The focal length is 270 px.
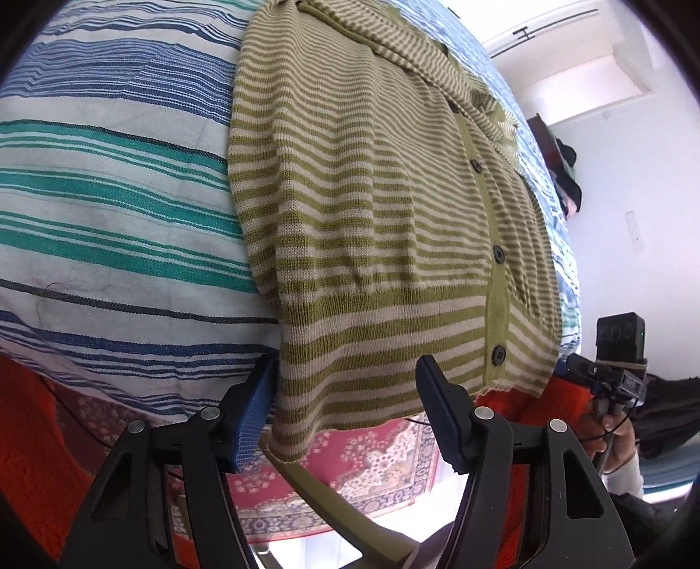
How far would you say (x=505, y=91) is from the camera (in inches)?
25.59

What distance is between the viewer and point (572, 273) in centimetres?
53.3

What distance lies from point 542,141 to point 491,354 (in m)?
2.135

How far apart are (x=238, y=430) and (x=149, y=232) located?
69 mm

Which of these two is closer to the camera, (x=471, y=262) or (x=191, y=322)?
(x=191, y=322)

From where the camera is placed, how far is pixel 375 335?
11.8 cm

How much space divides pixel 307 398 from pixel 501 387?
0.193m

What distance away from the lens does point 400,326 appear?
0.412ft

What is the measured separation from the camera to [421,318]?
133mm

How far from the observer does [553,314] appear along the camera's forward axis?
0.243 meters

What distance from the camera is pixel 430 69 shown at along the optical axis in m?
0.227

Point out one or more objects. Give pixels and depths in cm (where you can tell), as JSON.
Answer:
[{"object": "striped bedspread", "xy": [109, 197]}, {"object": "patterned red rug", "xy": [372, 459], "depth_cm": 66.0}]

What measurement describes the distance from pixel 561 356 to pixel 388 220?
1.219 ft

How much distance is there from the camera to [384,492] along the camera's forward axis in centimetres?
66.4

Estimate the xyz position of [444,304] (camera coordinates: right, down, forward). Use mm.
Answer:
(54, 8, 143)

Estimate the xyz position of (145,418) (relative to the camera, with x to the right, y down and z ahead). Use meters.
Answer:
(-0.088, 0.056, 0.084)

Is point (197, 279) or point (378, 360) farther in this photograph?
point (378, 360)

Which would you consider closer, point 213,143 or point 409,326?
point 213,143
